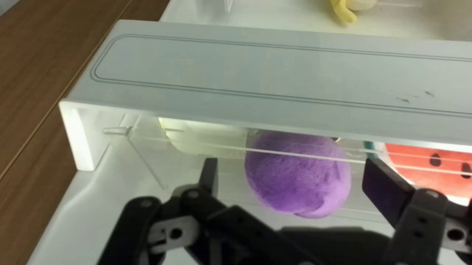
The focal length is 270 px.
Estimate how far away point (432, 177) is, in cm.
20.0
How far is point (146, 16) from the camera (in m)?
0.80
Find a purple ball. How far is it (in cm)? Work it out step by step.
Position in the image: (294, 180)
Opposite edges: (245, 169), (350, 181)
Size in the image = √((350 - 245)² + (181 - 169)²) = 106 px
True size ≈ 7.4 cm
Depth = focal length · true size / size in the image = 270 · 7.4 / 106 = 18.8 cm
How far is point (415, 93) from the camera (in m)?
0.16
